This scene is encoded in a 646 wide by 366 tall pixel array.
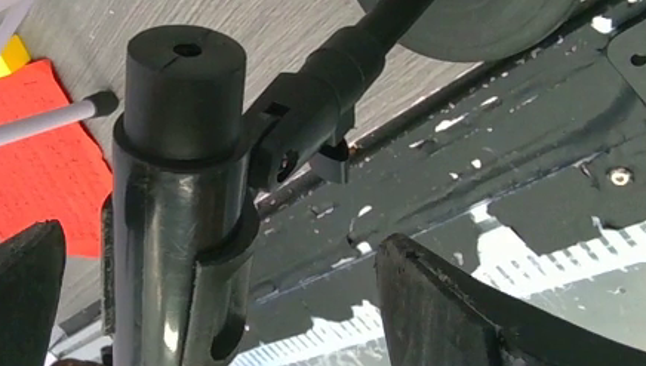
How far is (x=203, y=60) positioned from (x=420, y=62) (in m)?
0.252

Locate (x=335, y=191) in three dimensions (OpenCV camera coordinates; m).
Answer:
(0.007, 0.006, 0.437)

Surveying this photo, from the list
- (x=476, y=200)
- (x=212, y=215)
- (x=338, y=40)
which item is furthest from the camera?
(x=476, y=200)

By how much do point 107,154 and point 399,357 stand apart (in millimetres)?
448

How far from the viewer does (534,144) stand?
0.353 metres

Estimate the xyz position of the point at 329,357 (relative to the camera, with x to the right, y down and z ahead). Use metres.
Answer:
(0.004, 0.148, 0.552)

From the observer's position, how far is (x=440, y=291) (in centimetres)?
11.1

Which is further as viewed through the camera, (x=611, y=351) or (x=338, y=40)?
(x=338, y=40)

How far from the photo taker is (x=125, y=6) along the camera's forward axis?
424 mm

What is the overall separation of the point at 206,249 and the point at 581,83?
0.796ft

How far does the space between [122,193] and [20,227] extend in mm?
634

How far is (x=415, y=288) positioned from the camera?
12.5 centimetres

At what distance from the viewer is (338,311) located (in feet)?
1.671

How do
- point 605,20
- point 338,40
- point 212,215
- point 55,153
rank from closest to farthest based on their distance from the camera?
1. point 212,215
2. point 338,40
3. point 605,20
4. point 55,153

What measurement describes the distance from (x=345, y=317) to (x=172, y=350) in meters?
0.364

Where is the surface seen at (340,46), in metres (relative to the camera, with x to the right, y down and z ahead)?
(0.005, -0.045, 0.213)

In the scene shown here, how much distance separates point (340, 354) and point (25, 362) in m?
0.444

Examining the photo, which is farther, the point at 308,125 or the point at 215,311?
the point at 308,125

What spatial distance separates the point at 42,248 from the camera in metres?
0.128

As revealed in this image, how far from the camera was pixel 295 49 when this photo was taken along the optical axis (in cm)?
38.4

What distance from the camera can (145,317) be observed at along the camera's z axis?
0.151 meters

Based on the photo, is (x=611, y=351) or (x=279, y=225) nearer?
(x=611, y=351)

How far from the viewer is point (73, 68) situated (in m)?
0.487
